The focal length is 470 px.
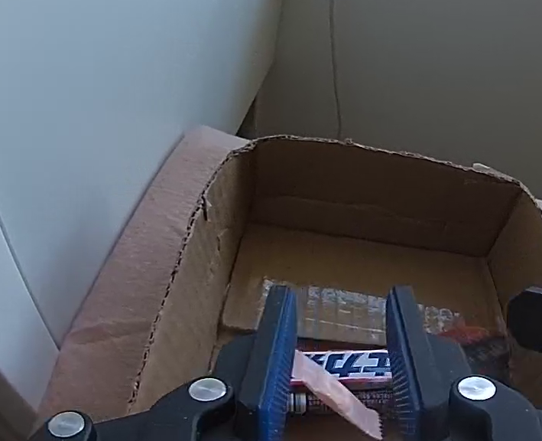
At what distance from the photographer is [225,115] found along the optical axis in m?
0.516

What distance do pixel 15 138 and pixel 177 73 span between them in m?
0.189

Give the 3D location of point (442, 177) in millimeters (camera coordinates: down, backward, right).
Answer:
(-24, -251, 95)

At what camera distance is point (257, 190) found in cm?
27.5

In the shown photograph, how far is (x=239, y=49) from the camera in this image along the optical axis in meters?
0.498

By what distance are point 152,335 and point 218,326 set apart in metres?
0.075

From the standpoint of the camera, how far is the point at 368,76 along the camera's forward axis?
0.706 m

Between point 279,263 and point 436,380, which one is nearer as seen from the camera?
point 436,380

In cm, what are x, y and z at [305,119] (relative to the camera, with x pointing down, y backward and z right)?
(-16.9, -78.2, 5.7)

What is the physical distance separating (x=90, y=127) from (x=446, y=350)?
19.4 cm

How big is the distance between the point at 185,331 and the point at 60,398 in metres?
0.076

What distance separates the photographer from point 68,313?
228 millimetres

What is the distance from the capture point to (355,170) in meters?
0.259

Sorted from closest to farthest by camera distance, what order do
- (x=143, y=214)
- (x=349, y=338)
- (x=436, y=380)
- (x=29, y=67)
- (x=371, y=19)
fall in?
(x=436, y=380)
(x=29, y=67)
(x=349, y=338)
(x=143, y=214)
(x=371, y=19)

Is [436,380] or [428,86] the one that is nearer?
[436,380]

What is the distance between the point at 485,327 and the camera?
0.238 metres

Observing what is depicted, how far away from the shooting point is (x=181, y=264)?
185 millimetres

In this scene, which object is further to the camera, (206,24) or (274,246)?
(206,24)

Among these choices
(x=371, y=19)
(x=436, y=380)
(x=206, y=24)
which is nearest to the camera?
(x=436, y=380)

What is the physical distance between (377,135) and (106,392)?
0.659 m

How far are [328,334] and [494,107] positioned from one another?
0.619 meters

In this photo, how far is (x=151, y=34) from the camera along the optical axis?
10.41 inches

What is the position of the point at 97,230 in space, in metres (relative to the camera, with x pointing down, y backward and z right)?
(0.007, -0.253, -0.098)
